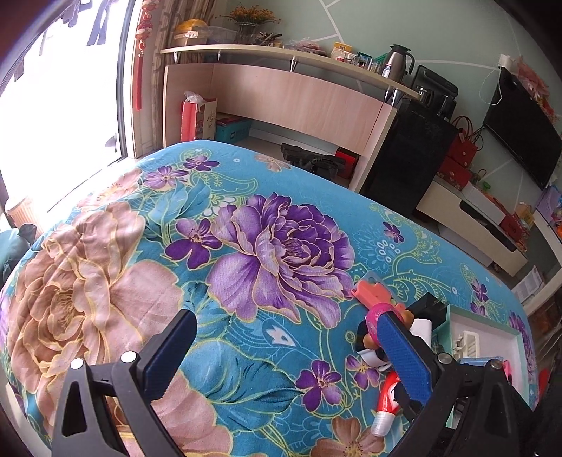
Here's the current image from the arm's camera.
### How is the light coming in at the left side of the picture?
Very bright and washed out.

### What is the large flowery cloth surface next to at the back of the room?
It is next to a curved wooden shelf unit.

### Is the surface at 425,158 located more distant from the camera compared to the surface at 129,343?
Yes.

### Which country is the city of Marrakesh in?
Marrakesh is in Morocco.

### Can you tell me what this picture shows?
A robot gripper reaches over a bed or table covered in a blue floral cloth, with a pile of small colourful items near its jaws and shelves of household things behind.

